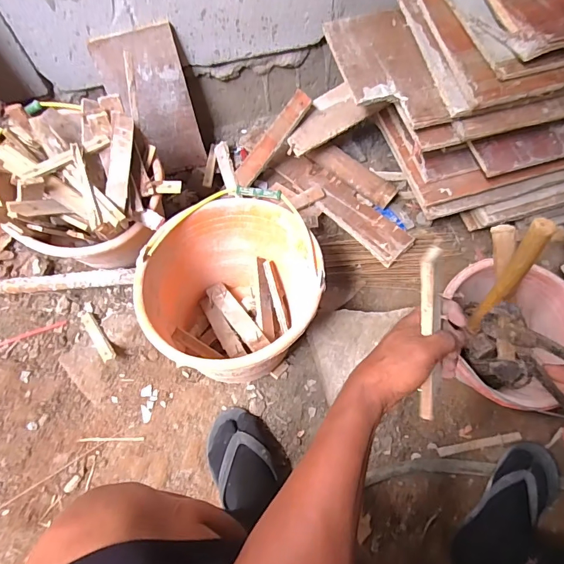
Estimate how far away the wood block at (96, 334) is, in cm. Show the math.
Opposite edges: (83, 313), (111, 360)
True span ≈ 10.8 cm
Span in pixels = √((111 − 83)² + (360 − 313)²) = 55 px
Focal length ≈ 400 px
Distance = focal length × true span ÷ span in pixels = 400 × 10.8 ÷ 55 = 78.5 cm
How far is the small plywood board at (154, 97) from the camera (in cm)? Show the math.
Opposite edges: (128, 31), (168, 174)
True span ≈ 32.6 cm
Span in pixels = √((168 − 128)² + (174 − 31)²) = 148 px
Distance = focal length × true span ÷ span in pixels = 400 × 32.6 ÷ 148 = 88.1 cm
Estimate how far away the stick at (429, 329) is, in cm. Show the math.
Opposite edges: (432, 245), (422, 419)
True span ≈ 17.7 cm
Span in pixels = √((432 − 422)² + (419 − 245)²) = 174 px
Distance = focal length × true span ÷ span in pixels = 400 × 17.7 ÷ 174 = 40.7 cm
